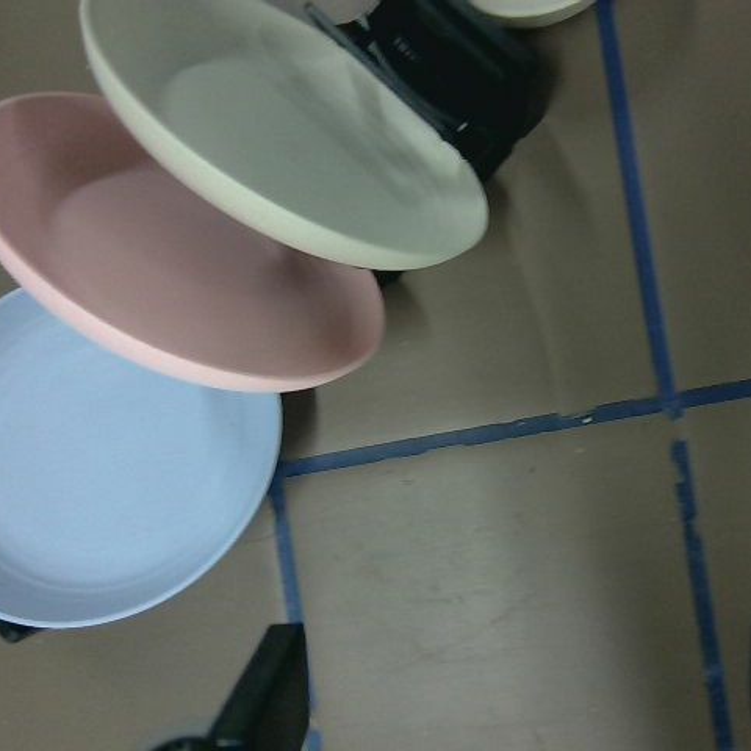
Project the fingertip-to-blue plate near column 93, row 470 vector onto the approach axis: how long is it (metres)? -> 0.273 metres
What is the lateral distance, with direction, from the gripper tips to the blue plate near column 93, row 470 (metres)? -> left 0.236 metres
